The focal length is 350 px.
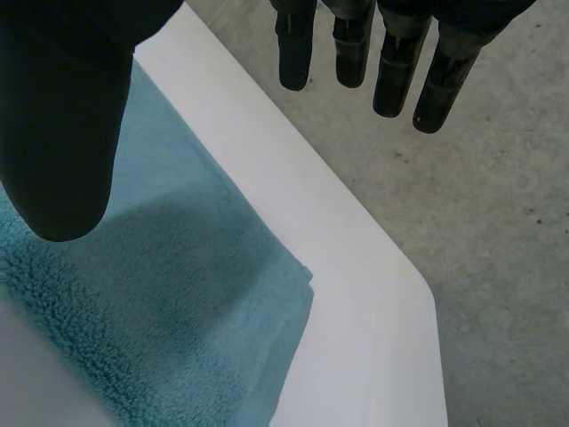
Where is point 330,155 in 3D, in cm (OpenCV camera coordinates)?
(9.0, -10.2, 65.0)

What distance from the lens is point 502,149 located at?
1.819ft

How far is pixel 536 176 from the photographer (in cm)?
55.0

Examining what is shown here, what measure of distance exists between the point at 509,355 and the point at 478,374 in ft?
0.24

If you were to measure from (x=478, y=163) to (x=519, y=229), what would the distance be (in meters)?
0.13

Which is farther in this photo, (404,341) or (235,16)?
(235,16)

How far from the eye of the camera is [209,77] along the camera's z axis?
525 mm

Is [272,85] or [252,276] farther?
[272,85]

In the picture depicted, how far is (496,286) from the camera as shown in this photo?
0.62 m

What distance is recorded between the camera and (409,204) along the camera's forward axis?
630 millimetres

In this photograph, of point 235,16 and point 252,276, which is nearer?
point 252,276

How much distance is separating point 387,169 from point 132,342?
54.0 cm

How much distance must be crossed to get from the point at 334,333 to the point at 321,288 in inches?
1.95

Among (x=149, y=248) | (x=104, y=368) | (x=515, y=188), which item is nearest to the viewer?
(x=104, y=368)

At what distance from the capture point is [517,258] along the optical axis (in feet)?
1.96

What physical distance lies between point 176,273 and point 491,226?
0.57 metres

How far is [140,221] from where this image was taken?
0.22 m

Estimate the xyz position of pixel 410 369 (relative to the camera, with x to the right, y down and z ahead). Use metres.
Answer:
(0.148, 0.183, 0.400)

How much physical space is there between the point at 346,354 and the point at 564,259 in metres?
0.48

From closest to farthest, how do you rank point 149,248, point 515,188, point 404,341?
1. point 149,248
2. point 404,341
3. point 515,188

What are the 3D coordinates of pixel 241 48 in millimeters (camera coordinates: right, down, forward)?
(-74, -298, 642)

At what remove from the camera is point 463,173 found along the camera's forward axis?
1.918 ft

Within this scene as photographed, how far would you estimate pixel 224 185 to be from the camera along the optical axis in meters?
0.31
